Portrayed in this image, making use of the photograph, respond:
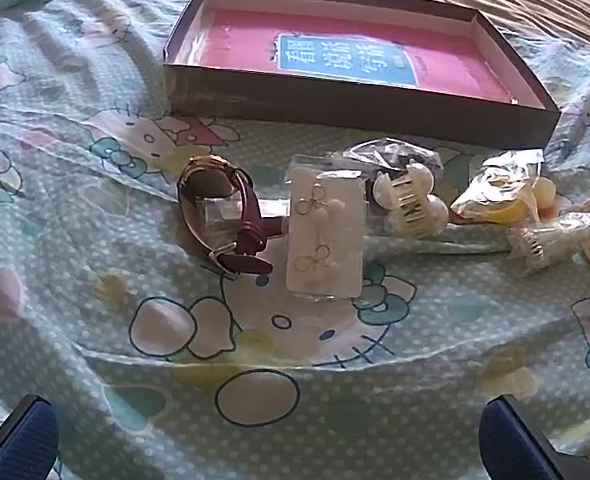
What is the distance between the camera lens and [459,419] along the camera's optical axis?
8.67 inches

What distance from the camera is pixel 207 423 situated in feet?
0.695

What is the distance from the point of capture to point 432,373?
229mm

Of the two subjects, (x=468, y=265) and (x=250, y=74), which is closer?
(x=468, y=265)

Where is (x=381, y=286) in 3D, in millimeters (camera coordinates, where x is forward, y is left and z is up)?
(264, -45, -24)

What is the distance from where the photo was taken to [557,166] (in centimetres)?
37.5

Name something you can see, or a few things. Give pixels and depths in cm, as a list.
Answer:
- pearl hair clip [408,206]: 27.7 cm
- burgundy-strapped wristwatch [220,214]: 26.6 cm
- cartoon-cat sheet [32,315]: 22.4 cm

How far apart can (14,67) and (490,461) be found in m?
0.476

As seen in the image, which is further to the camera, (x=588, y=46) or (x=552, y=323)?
(x=588, y=46)

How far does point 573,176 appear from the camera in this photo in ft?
1.185

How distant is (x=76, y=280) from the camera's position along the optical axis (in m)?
0.245

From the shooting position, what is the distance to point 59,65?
407mm

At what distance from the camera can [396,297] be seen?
0.849 feet

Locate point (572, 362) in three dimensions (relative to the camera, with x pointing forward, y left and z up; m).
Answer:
(0.243, -0.149, -0.063)

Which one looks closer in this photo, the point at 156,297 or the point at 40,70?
the point at 156,297

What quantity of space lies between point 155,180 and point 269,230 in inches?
3.66

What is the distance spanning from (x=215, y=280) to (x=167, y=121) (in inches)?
6.15

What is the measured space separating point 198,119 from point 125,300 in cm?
17.0
